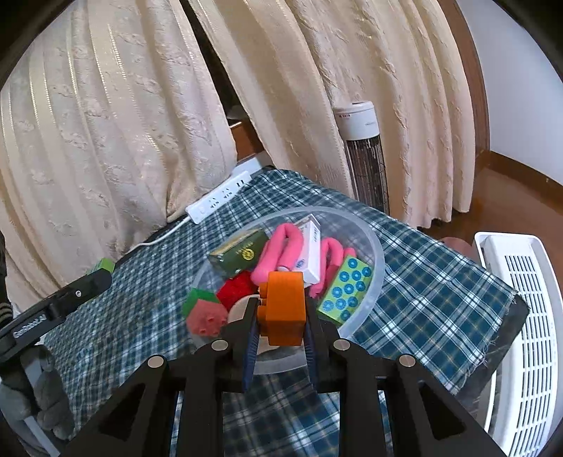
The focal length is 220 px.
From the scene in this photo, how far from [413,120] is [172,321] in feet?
3.333

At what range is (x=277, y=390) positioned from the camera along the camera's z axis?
15.4 centimetres

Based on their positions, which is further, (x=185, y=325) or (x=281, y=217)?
(x=281, y=217)

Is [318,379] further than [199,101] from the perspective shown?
No

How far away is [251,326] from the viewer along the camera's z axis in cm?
9.2

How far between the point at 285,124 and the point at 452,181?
951 mm

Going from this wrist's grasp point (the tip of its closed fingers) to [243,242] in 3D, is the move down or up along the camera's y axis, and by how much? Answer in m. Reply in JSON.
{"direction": "up", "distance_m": 0.042}

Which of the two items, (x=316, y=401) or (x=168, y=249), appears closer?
(x=316, y=401)

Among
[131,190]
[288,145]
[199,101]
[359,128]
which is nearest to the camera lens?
[199,101]

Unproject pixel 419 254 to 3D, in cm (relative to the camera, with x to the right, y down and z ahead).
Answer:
(14.7, 0.8, 20.2)

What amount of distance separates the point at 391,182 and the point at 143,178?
34.43 inches

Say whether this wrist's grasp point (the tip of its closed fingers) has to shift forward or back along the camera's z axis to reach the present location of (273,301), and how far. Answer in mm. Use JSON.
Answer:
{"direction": "back", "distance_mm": 25}

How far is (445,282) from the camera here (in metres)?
0.164

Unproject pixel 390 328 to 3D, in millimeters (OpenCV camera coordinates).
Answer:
(93, 70, 163)

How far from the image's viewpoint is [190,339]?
23.2cm

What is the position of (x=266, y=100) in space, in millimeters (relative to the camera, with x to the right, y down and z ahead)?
(-45, -406, 498)

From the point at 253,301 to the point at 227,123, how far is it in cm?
47.1

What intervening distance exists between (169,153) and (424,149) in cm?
100.6

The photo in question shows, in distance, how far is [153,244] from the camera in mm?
520

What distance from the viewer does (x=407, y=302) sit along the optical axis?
0.172 meters

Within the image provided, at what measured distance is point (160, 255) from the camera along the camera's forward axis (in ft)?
1.482

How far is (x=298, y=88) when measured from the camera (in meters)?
0.416

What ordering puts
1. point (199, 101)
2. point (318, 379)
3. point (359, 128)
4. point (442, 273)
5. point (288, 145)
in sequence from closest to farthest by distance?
point (318, 379), point (442, 273), point (199, 101), point (359, 128), point (288, 145)

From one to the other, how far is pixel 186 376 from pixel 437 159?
1212 millimetres

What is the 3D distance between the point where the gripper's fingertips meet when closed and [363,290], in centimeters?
8.4

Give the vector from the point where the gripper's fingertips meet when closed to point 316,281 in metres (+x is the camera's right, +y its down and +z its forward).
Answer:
(0.030, -0.005, 0.066)

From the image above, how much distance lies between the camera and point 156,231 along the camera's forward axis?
548mm
